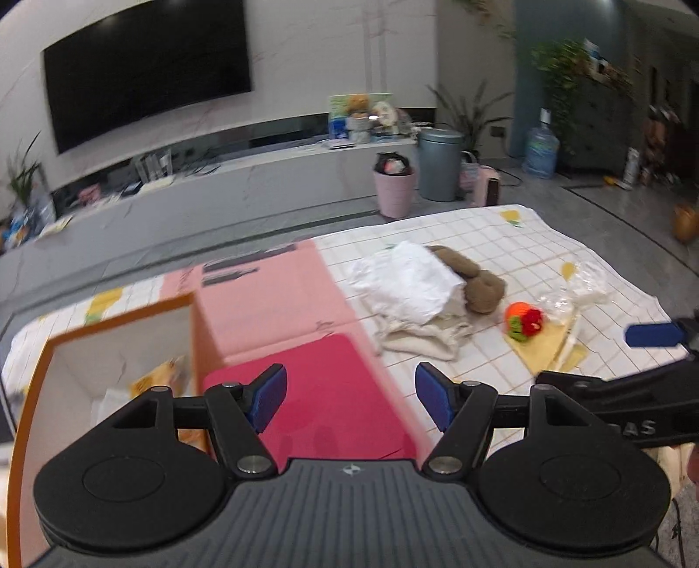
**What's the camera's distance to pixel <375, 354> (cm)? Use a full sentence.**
Pixel <375, 354> has a depth from the camera of 37.7 cm.

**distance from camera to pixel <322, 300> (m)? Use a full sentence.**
The range from the camera to pixel <322, 300> is 0.458 m.

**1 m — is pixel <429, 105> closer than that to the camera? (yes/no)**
No

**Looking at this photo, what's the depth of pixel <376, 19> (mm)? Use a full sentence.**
From the lens, pixel <376, 19> is about 1405 mm away.

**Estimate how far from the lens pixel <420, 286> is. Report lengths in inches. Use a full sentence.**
Pixel <420, 286> appears at a camera distance of 15.2 in.

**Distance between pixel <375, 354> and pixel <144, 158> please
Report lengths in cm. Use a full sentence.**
Pixel <375, 354> and pixel <144, 158> sit about 176.9 cm from each other.

